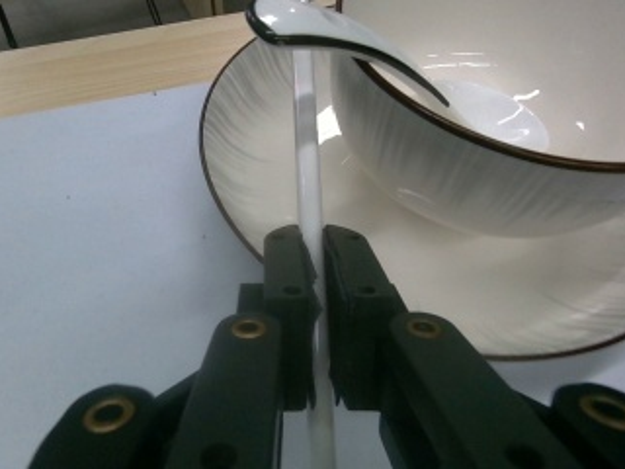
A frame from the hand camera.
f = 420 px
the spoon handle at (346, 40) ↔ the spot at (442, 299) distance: 9cm
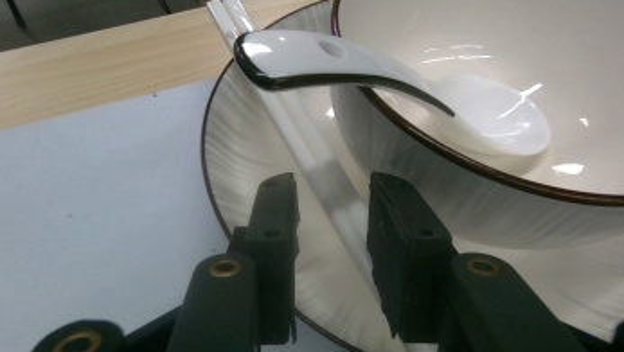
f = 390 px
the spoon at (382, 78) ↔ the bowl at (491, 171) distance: 3cm
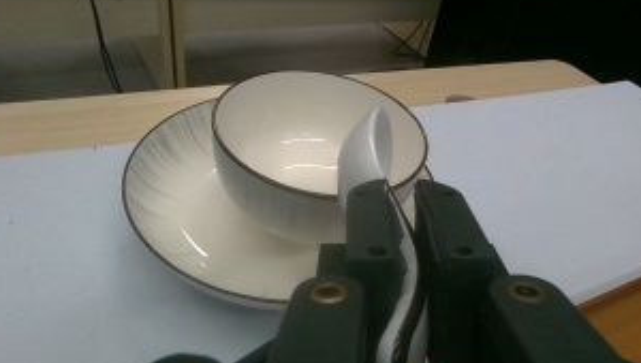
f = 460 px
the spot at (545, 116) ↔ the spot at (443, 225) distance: 42cm
